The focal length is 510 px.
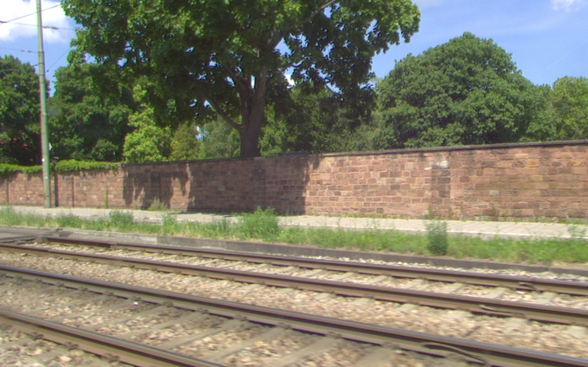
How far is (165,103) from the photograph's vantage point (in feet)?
69.8

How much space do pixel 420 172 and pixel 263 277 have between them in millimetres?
8541

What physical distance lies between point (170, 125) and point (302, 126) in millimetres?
5744

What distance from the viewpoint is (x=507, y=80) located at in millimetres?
55271

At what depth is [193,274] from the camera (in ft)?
29.1

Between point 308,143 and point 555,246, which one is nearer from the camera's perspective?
point 555,246

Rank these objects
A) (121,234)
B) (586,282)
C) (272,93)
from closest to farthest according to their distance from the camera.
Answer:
(586,282) < (121,234) < (272,93)

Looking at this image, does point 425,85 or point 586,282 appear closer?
point 586,282

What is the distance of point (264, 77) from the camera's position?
18576 millimetres

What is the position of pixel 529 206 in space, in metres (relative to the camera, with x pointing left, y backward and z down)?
(-6.24, -12.95, 0.57)

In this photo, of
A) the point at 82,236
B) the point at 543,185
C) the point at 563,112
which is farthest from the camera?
the point at 563,112

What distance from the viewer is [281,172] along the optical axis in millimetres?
18686

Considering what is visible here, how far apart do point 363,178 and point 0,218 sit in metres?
12.5

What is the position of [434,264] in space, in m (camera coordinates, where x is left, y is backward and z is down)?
(-2.38, -8.47, 1.32)

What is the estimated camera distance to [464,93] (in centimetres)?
5301

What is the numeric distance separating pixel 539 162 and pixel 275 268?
7.78 m

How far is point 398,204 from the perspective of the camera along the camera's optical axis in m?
15.6

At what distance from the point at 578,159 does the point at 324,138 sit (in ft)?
210

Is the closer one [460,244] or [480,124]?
[460,244]

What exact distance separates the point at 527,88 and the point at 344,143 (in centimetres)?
2925

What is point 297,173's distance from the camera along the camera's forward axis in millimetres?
18204

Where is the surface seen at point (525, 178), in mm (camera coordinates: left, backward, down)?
(-6176, -13022, -142)

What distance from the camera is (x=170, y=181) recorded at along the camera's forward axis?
22.8m
